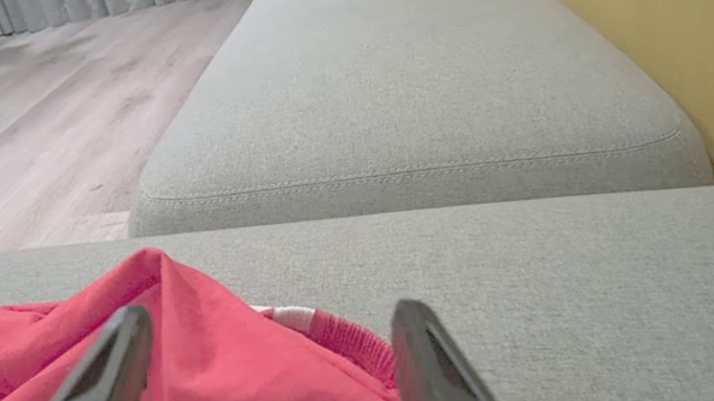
closest to cam between the spot at pixel column 3, row 80 and the spot at pixel column 470, row 279?
the spot at pixel column 470, row 279

Tell me how far into the scene the spot at pixel column 368, row 110 sits, measured from the camera.
approximately 627 millimetres

Pick the farther one: the spot at pixel column 528, row 212 or the spot at pixel column 46, row 33.
the spot at pixel column 46, row 33

the depth at the spot at pixel column 374, row 152?
approximately 576 millimetres

